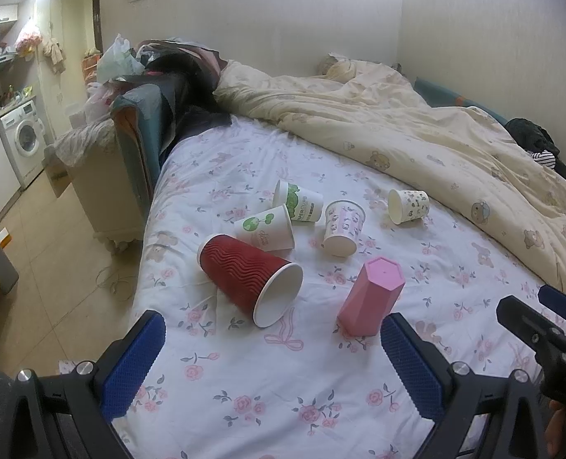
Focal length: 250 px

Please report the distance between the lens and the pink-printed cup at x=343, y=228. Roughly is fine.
37 centimeters
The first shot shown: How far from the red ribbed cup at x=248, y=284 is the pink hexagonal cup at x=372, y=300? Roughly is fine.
14 centimeters
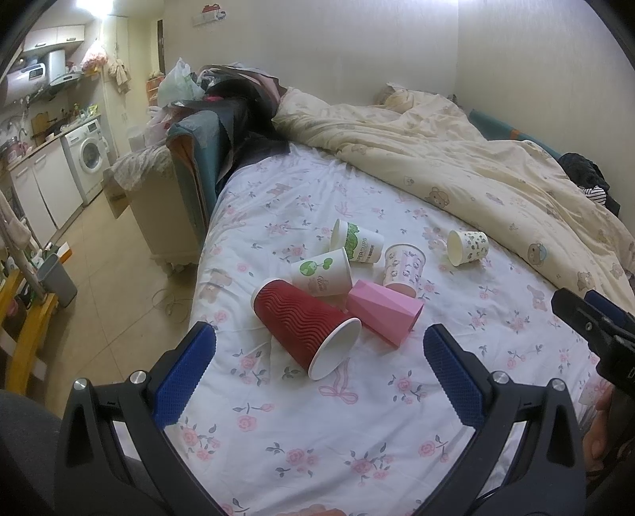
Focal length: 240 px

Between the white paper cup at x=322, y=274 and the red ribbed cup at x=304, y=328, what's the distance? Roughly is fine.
10 centimeters
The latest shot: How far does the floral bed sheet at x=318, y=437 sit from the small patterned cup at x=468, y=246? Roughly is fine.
39 centimeters
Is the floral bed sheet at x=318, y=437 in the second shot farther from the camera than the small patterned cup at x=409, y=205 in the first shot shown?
Nope
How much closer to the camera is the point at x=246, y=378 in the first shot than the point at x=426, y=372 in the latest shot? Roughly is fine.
4 centimeters
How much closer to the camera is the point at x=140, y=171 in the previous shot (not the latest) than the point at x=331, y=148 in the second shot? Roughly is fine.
29 centimeters
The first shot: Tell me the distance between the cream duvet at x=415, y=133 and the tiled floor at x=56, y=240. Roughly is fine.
178 centimeters
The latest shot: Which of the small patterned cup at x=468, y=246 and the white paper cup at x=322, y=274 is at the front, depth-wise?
The white paper cup
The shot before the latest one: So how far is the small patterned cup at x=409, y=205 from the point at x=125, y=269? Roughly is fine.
104 centimeters
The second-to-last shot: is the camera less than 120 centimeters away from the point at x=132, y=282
Yep
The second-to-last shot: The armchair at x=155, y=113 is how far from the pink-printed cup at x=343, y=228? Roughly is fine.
50 centimeters
